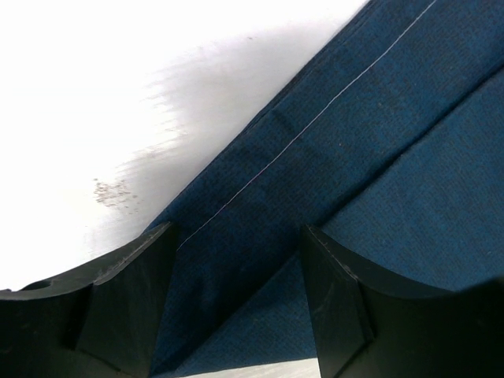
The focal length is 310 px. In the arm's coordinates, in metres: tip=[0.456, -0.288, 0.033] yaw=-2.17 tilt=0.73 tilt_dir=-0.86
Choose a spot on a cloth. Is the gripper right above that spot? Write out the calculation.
Cloth: at (375, 150)
Where the gripper would land: (237, 228)
Error right in the picture ≈ 0.069 m
Error up in the picture ≈ 0.037 m
Picture right, in the arm's axes = (cos(yaw), sin(yaw)) = (cos(-2.17), sin(-2.17)) = (-0.564, -0.826)
Picture up, in the arm's axes = (-sin(yaw), cos(yaw)) = (0.826, -0.564)
Move = error right × picture right + error up × picture up = 0.069 × (-0.564, -0.826) + 0.037 × (0.826, -0.564) = (-0.008, -0.078) m
Target = tip + move = (0.456, -0.288) + (-0.008, -0.078) = (0.448, -0.366) m
Length of the move = √((-0.008)² + (-0.078)²) = 0.078 m
Lined up (within 0.02 m)? 0.078 ≥ 0.02, so no
